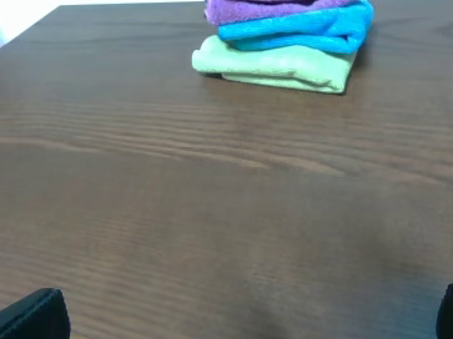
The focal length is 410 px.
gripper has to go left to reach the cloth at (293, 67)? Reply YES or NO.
NO
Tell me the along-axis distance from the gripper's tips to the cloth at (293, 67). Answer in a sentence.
Ignoring sideways offset, the cloth at (293, 67) is ahead of the fingertips along the approach axis by 0.314 metres.
